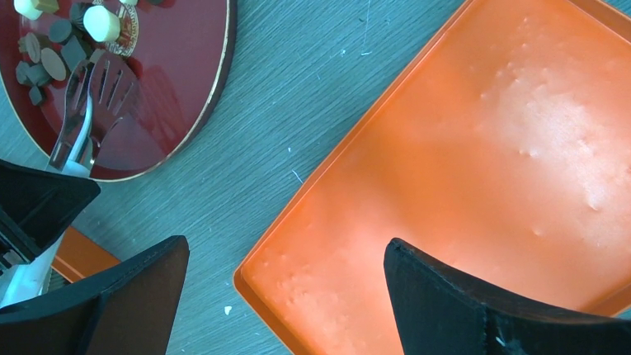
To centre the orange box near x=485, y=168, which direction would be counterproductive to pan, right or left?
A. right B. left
B. left
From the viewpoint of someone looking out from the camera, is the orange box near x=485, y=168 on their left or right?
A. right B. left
A. right
